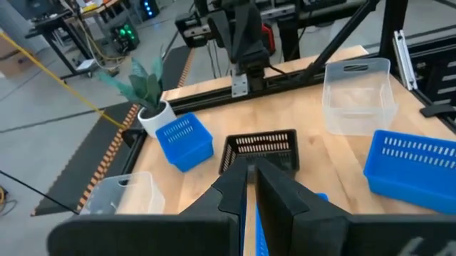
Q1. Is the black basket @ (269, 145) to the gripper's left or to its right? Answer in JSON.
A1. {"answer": "right"}

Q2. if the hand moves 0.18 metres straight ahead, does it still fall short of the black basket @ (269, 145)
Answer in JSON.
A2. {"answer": true}

